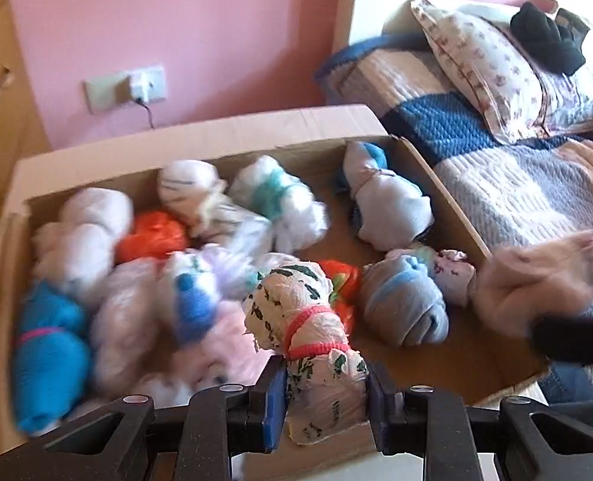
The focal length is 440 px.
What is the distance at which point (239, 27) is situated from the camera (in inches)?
33.37

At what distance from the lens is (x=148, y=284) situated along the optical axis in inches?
10.29

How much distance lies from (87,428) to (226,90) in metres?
0.956

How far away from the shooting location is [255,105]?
39.77 inches

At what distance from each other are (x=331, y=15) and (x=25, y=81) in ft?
2.134

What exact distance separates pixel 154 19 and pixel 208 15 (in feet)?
0.358

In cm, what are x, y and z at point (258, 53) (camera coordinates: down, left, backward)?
(-40.7, 8.8, -90.9)

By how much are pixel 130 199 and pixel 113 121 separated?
681mm

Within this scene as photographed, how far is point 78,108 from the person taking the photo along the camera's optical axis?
0.847 meters

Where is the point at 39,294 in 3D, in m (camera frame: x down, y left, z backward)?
(0.031, 0.166, -0.250)

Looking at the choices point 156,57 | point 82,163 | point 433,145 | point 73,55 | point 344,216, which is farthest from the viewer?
point 156,57

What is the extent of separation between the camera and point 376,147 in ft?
1.159

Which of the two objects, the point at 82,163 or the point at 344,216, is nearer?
the point at 344,216

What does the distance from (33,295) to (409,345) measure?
0.825 feet

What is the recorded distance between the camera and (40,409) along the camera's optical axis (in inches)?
8.14

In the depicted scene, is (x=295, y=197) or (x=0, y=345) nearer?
(x=0, y=345)

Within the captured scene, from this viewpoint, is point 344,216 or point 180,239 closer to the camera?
point 180,239

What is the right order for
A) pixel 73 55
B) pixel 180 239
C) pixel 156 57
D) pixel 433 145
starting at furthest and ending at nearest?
pixel 156 57, pixel 73 55, pixel 433 145, pixel 180 239

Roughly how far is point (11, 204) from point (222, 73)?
65.4cm

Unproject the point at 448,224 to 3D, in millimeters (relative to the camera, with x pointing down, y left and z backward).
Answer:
(-13, -109, -310)

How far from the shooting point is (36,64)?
2.403 ft

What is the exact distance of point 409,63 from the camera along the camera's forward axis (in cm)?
81.8

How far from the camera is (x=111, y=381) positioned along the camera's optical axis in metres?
0.235
